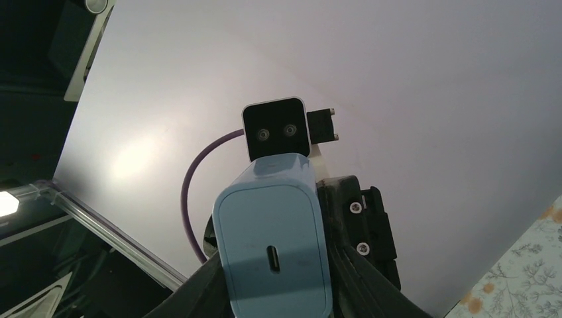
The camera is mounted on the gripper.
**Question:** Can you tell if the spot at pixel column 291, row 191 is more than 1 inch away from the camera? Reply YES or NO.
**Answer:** YES.

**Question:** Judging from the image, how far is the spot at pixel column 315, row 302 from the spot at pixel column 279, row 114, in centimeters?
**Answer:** From the spot at pixel column 315, row 302 to the spot at pixel column 279, row 114 it is 13 centimeters.

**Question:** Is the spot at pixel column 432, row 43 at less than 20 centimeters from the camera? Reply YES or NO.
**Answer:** NO.

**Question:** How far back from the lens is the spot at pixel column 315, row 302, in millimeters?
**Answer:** In camera coordinates, the spot at pixel column 315, row 302 has a depth of 72 millimeters.

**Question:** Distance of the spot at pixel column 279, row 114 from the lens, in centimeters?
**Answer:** The distance from the camera to the spot at pixel column 279, row 114 is 19 centimeters.

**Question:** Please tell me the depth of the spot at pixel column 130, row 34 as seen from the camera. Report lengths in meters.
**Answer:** In this image, the depth of the spot at pixel column 130, row 34 is roughly 0.63 meters.

